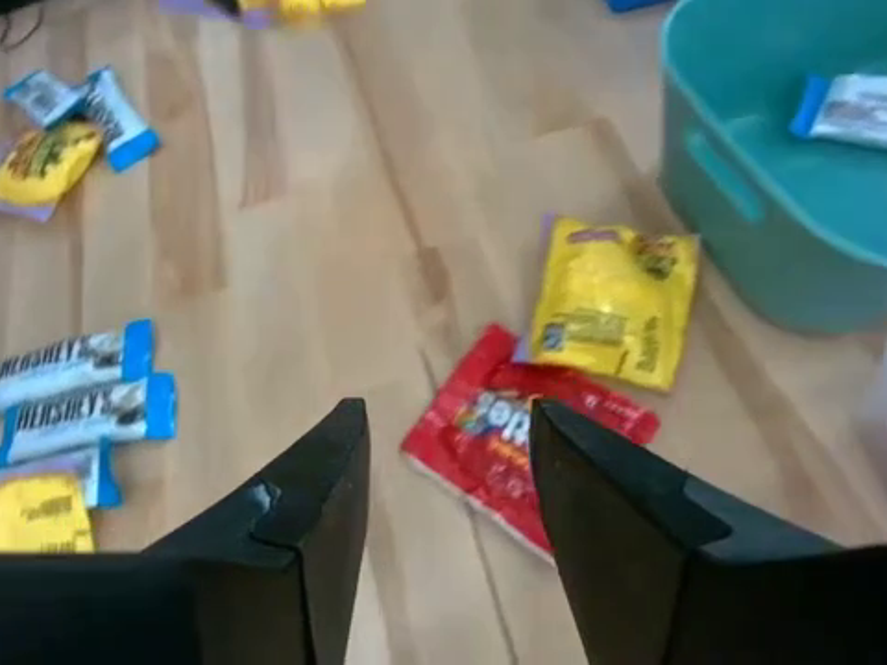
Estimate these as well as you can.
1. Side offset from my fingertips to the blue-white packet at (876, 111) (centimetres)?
Best guess: 20.2 centimetres to the right.
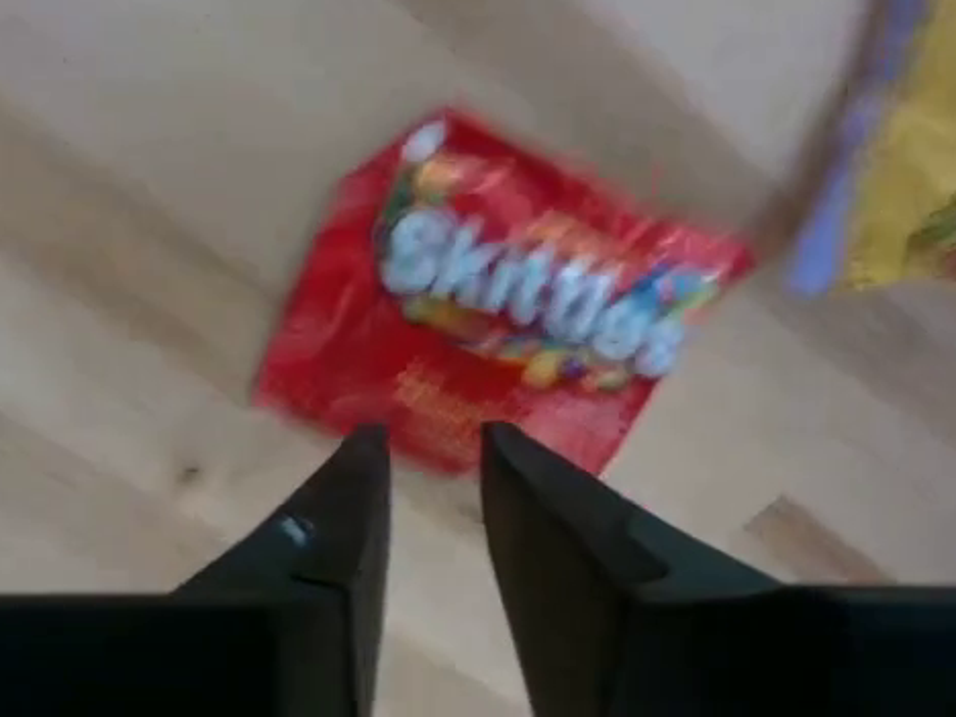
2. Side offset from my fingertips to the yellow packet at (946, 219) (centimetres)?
Best guess: 8.6 centimetres to the right.
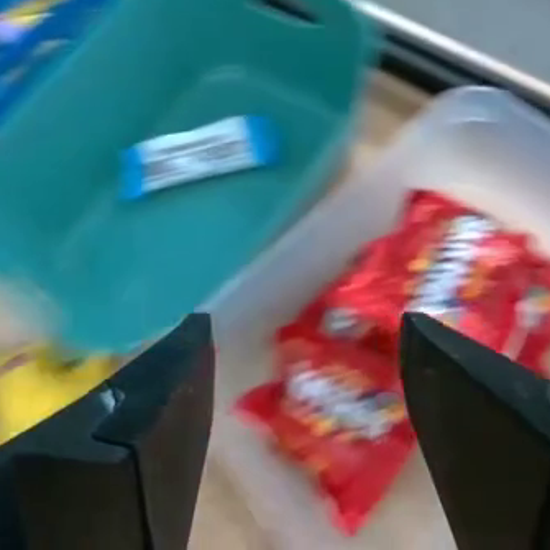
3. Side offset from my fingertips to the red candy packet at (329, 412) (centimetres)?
Best guess: 1.6 centimetres to the right.
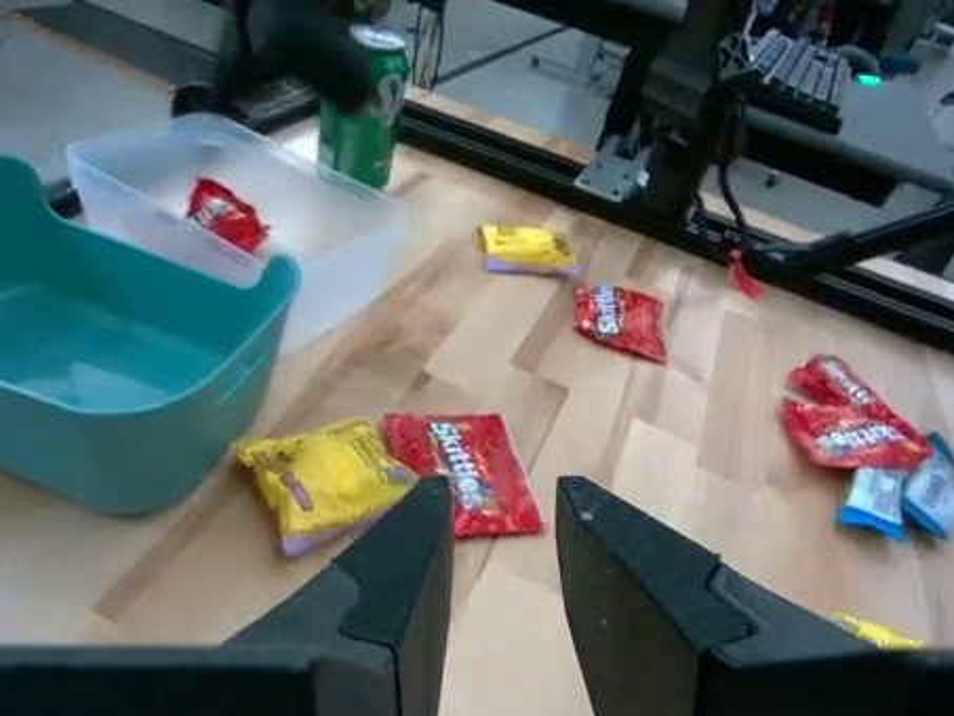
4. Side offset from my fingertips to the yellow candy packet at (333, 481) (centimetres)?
Best guess: 6.2 centimetres to the left.
